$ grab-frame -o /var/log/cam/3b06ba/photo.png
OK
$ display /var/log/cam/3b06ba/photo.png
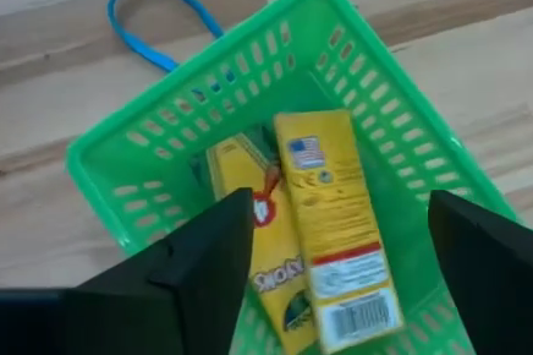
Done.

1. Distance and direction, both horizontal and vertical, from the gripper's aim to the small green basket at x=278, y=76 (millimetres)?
left: 22 mm, up: 20 mm
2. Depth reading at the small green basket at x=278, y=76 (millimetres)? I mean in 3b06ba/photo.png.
184 mm
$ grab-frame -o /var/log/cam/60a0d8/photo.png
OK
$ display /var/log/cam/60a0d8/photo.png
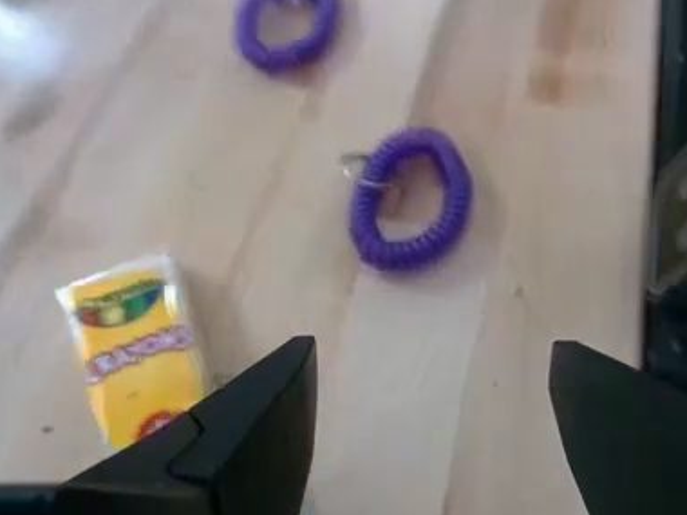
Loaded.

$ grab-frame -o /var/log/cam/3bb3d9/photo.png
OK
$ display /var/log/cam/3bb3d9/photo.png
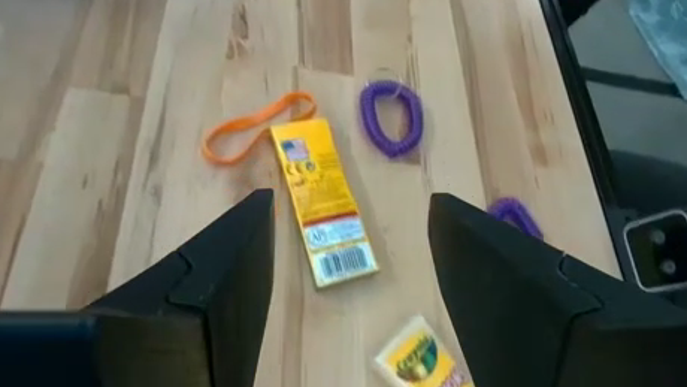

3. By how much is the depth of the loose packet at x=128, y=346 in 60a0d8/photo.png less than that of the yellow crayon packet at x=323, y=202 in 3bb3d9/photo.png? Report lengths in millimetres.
99 mm
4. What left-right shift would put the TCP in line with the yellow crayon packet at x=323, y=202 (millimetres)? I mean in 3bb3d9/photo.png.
left: 2 mm
